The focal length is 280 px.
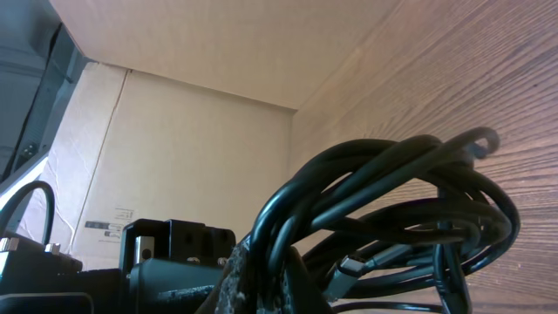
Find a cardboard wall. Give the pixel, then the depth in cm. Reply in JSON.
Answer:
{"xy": [200, 131], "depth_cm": 105.8}

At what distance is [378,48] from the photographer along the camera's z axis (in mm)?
633

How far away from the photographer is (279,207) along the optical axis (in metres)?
0.087

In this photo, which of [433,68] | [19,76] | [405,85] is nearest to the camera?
[433,68]

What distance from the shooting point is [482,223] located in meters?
0.111

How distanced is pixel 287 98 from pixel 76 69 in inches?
136.47

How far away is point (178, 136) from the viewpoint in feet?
3.379

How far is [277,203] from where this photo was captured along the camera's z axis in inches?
3.42

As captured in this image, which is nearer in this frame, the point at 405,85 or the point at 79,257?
the point at 405,85

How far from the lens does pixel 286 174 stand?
1.113 meters

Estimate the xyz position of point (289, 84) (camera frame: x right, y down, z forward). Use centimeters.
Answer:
(4.4, -23.7, 94.3)

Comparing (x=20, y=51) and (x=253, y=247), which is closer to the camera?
(x=253, y=247)

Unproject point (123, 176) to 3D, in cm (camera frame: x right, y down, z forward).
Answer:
(-51.1, 7.0, 94.2)

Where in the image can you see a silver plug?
(354, 261)

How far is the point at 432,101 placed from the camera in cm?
46.1

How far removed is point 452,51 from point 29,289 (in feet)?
1.762

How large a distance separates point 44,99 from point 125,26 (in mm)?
3097

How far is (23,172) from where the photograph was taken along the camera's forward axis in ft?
8.097

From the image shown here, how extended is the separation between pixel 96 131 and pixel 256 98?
0.566m

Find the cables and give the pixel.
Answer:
[393,196]
